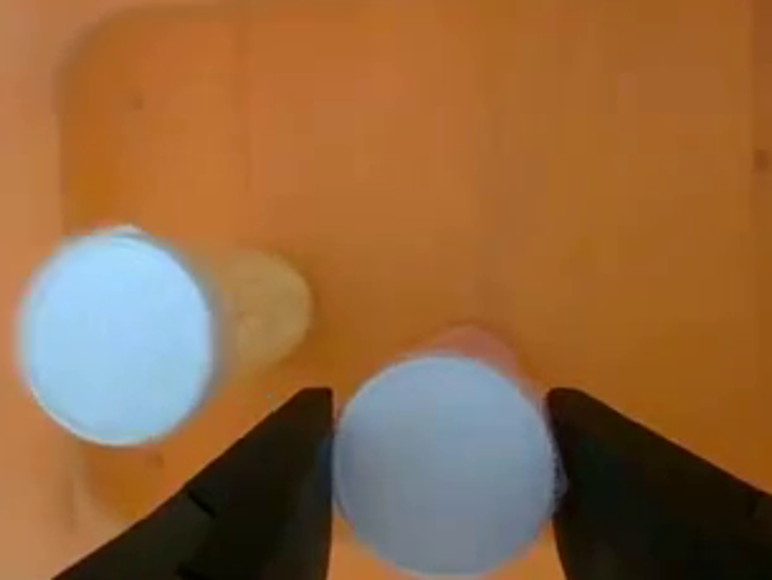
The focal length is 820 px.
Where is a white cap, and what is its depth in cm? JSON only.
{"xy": [115, 322], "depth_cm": 9.9}
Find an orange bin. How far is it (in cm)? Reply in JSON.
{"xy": [677, 100], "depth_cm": 15.1}
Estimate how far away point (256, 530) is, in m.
0.07
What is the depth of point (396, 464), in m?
0.09
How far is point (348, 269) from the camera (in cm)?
16.2
